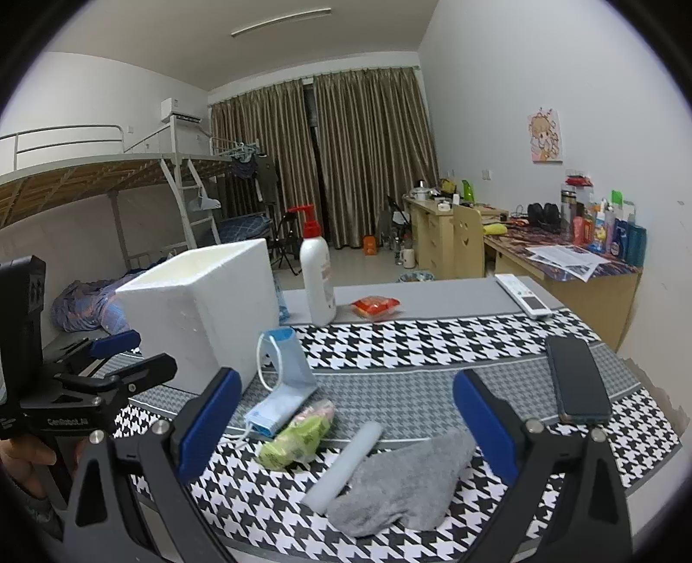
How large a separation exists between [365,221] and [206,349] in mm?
3700

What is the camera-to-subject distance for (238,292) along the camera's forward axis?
12.06 inches

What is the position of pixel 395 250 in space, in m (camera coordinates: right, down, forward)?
(0.602, -0.545, 3.186)

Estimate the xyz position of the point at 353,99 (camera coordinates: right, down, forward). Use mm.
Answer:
(96, -2757, 3011)

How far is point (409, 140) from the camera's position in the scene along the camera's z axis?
3.216 metres

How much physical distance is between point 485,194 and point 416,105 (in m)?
2.085

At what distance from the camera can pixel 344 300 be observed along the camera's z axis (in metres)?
0.525

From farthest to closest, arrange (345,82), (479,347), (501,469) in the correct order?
1. (345,82)
2. (479,347)
3. (501,469)

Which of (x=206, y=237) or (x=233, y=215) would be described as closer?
(x=206, y=237)

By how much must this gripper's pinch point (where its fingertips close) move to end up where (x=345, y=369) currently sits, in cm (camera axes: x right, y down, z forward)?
(-0.2, 5.9, 20.5)

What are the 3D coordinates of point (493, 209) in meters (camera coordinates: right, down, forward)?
(1.088, -0.629, 1.671)

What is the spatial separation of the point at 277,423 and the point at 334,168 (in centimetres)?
375.0

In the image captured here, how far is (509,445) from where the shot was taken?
0.059 m

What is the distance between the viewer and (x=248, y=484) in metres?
0.184

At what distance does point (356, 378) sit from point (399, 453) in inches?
5.41

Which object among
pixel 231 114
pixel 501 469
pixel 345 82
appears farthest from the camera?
pixel 231 114

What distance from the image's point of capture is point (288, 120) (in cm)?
318.8

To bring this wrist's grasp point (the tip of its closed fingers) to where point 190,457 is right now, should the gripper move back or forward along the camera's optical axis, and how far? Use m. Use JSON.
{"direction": "back", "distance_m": 0.070}

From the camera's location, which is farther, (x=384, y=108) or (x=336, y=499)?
(x=384, y=108)

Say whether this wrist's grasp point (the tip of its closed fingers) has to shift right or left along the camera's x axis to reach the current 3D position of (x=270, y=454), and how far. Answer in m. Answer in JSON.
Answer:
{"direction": "left", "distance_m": 0.066}

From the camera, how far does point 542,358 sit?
28.1 cm

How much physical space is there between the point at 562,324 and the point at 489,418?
413mm

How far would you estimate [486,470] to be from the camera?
0.170 metres

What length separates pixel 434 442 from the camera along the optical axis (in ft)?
0.580

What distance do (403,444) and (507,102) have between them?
1.995 metres

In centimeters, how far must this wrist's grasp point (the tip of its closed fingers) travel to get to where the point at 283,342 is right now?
13.5
